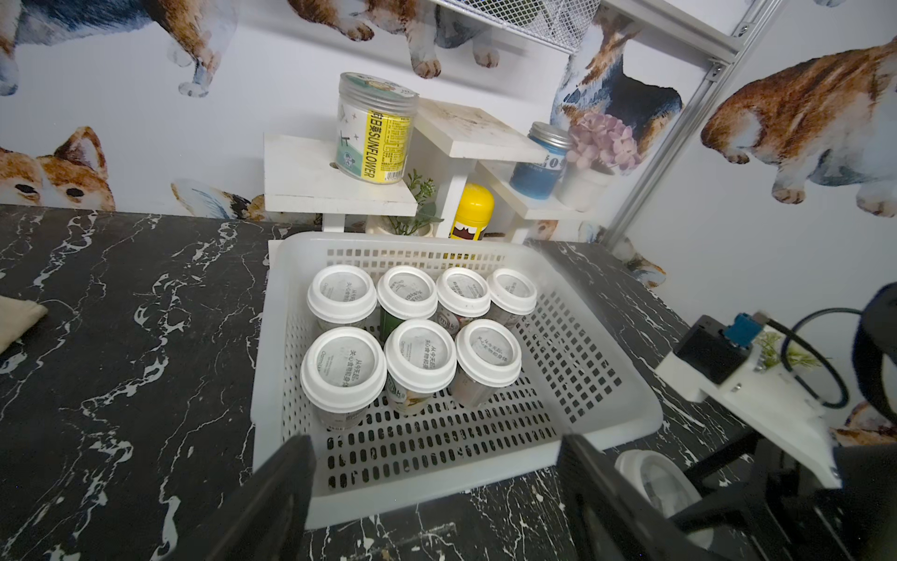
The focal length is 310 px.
Is the basket at pixel column 630, row 412 inside 60cm of the manipulator's finger tips? Yes.
